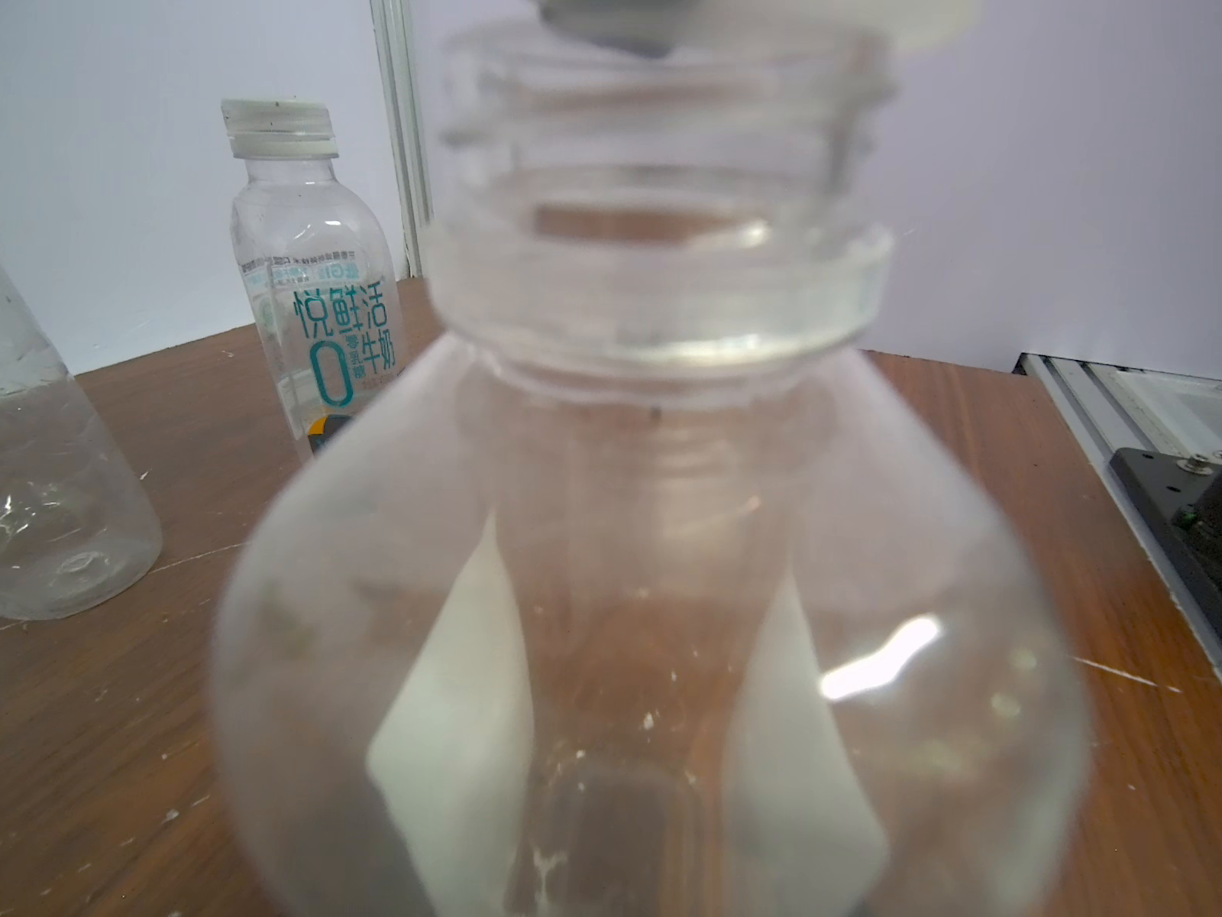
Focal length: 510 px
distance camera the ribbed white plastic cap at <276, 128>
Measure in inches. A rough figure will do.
8

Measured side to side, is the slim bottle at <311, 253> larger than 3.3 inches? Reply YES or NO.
NO

